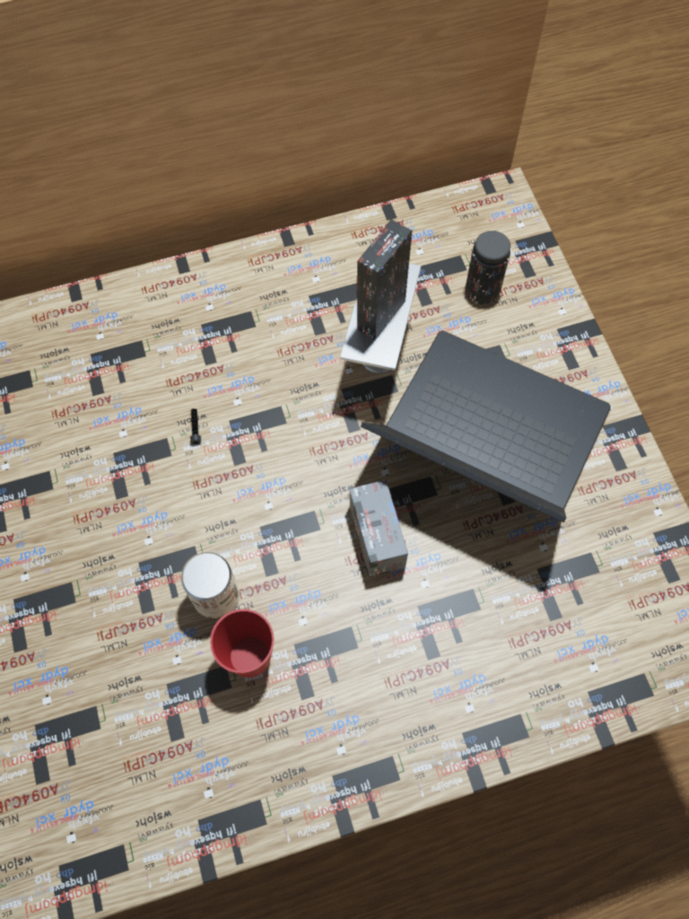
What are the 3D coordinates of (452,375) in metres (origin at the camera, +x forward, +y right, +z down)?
(1.570, 0.185, -0.143)

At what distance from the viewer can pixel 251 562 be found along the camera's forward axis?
1.45 metres

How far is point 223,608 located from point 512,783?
0.94 m

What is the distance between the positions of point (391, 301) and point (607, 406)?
1.404 ft

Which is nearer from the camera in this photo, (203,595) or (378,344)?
(203,595)

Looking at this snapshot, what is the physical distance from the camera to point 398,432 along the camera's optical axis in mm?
1498

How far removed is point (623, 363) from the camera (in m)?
2.38

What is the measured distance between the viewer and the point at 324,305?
1643mm

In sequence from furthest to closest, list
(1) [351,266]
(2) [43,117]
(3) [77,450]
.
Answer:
(1) [351,266], (3) [77,450], (2) [43,117]

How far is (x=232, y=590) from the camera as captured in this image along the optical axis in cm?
135.8

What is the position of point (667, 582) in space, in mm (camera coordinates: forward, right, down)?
(1433, 503, 192)

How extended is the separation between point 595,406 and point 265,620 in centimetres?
66.7

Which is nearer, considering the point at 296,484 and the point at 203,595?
the point at 203,595

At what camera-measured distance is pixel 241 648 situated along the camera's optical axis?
1.39m

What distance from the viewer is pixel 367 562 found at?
4.646 ft

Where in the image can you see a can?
(210, 584)

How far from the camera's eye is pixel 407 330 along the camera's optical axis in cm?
162.1

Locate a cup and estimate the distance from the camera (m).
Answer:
(242, 643), 1.397 m

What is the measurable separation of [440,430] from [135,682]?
0.63 metres
